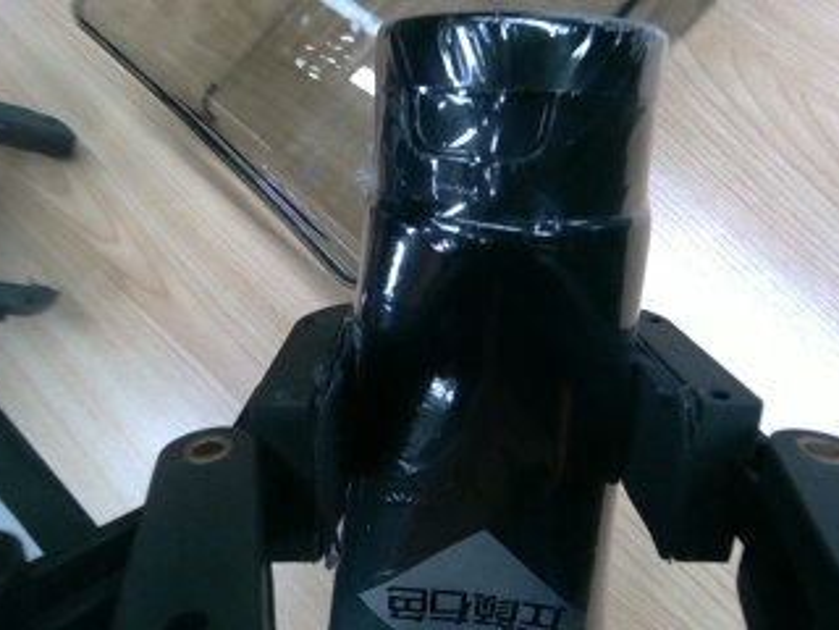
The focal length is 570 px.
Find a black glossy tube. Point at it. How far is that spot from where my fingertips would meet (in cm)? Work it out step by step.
Where the fingertips would meet: pixel (474, 347), depth ≈ 11.2 cm
Black glossy tube: pixel (502, 287), depth ≈ 7.0 cm
Ahead = object depth - fingertip depth = 7.0 - 11.2 = -4.2 cm
Right of the fingertips ≈ 0.0 cm
Down from the fingertips ≈ -1.0 cm
Straight-line distance = √(ahead² + right² + down²) = √((-4.2)² + 0.0² + (-1.0)²) = 4.3 cm
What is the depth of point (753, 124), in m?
0.221
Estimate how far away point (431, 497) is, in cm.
7.7
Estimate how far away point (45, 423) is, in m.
0.271
